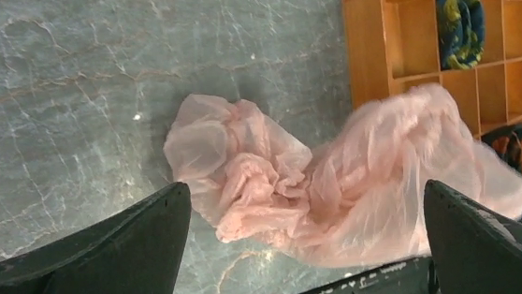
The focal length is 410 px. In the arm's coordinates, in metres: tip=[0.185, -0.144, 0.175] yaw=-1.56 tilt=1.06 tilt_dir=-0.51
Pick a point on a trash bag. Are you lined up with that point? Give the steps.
Trash bag: at (327, 201)
Spot straight below the gripper: (142, 162)
Offset right in the picture ≈ 0.074 m
Offset up in the picture ≈ -0.021 m
Picture right, in the arm's axes = (cos(yaw), sin(yaw)) = (cos(-1.56), sin(-1.56)) = (0.011, -1.000)
Picture up, in the arm's axes = (-sin(yaw), cos(yaw)) = (1.000, 0.011)
Move = offset right * picture right + offset up * picture up = 0.074 * (0.011, -1.000) + (-0.021) * (1.000, 0.011) = (-0.020, -0.074) m
New position = tip + move = (0.185, -0.144) + (-0.020, -0.074) = (0.165, -0.218) m
Distance to move = sqrt((-0.020)^2 + (-0.074)^2) = 0.077 m
Lined up (within 0.02 m)? 0.077 >= 0.02, so no
